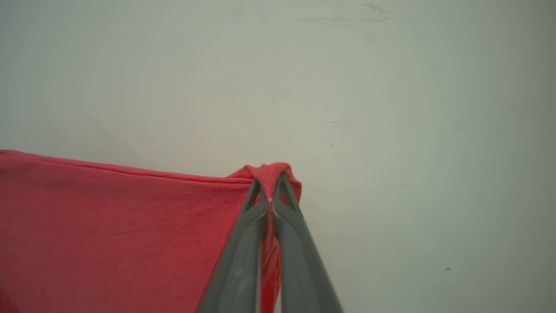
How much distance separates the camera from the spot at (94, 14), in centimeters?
It's 25.7 cm away.

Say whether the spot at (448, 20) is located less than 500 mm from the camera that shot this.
Yes

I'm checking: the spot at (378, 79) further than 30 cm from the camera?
No

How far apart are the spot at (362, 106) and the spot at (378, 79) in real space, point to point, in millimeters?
Roughly 34 mm in a straight line.

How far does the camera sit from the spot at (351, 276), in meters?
The depth is 0.260 m.

